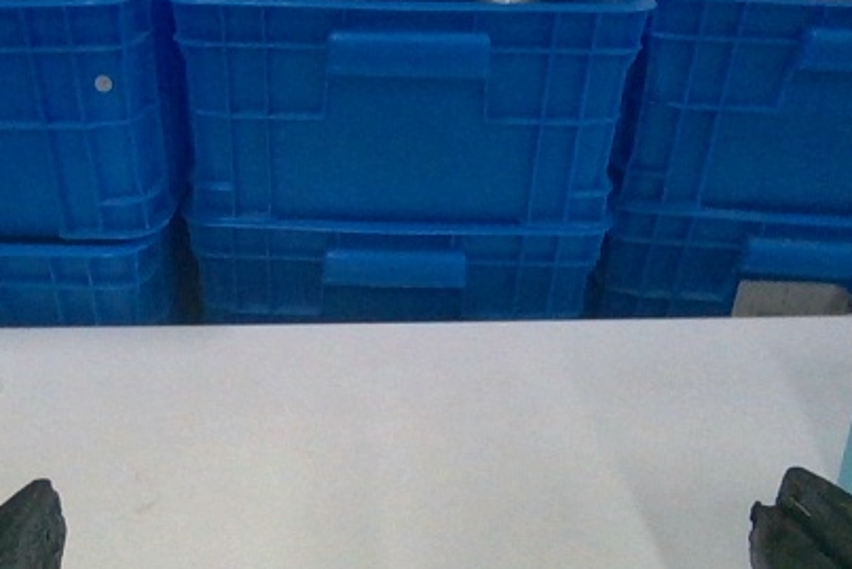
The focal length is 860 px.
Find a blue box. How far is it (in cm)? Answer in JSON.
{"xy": [436, 106], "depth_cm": 57.5}
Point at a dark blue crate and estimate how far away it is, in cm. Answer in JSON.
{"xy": [779, 102], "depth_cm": 60.5}
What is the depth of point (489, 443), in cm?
49.3
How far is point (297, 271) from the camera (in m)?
0.640
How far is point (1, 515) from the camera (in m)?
0.091
